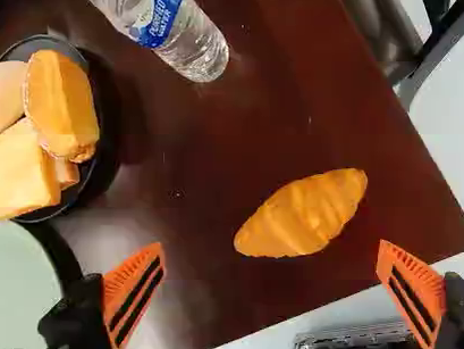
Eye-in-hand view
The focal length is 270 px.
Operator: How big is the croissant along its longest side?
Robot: About 0.121 meters.
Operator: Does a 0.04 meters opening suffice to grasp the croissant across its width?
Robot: No.
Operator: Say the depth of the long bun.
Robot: About 0.311 meters.
